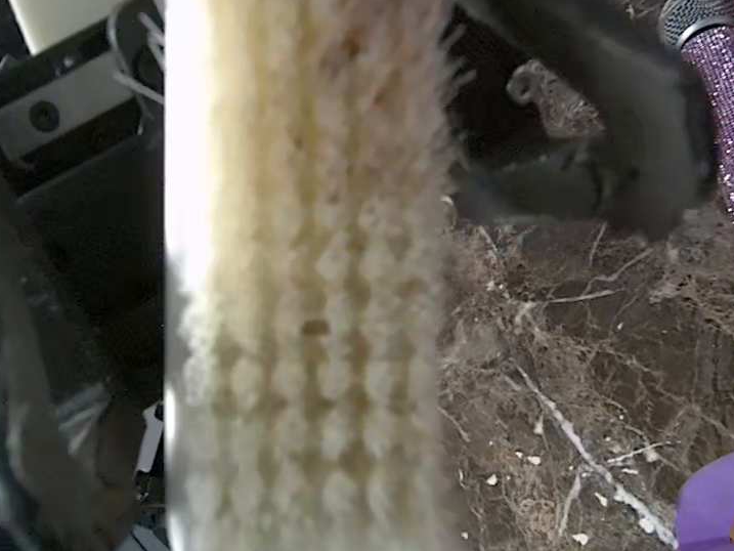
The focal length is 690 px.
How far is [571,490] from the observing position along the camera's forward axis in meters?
0.414

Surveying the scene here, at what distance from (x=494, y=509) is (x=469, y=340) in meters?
0.125

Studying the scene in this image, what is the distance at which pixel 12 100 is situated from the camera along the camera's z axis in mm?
130

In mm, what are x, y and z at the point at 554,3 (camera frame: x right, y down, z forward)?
(24, -34, 94)

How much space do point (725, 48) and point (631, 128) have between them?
0.417 meters

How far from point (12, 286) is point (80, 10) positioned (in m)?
0.072

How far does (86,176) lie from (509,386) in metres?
0.385

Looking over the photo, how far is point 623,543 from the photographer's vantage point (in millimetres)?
380

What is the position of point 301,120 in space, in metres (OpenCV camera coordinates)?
(-0.007, -0.015, 0.070)

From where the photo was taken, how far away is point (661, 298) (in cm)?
43.7

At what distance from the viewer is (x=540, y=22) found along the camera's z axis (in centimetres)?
9.6

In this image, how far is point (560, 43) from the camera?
0.310ft

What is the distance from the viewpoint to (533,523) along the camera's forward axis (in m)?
0.418

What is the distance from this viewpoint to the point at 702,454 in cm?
37.8

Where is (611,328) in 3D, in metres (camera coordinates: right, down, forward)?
(0.150, 0.031, 0.450)

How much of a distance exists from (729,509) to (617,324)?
0.408 ft

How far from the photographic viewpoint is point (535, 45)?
0.099 meters
